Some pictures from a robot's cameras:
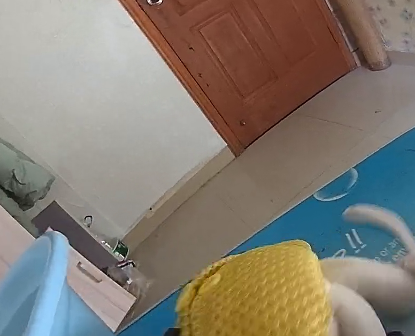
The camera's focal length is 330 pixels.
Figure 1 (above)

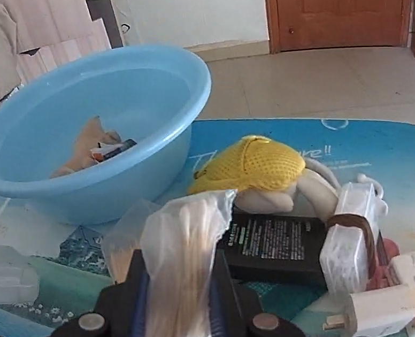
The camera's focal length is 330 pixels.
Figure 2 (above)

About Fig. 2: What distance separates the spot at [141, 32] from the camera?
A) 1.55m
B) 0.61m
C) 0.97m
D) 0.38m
A

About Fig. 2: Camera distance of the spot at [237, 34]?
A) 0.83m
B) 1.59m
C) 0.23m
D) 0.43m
B

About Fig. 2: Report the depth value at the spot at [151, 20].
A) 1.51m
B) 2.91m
A

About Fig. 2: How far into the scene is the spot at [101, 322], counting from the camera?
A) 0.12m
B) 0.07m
B

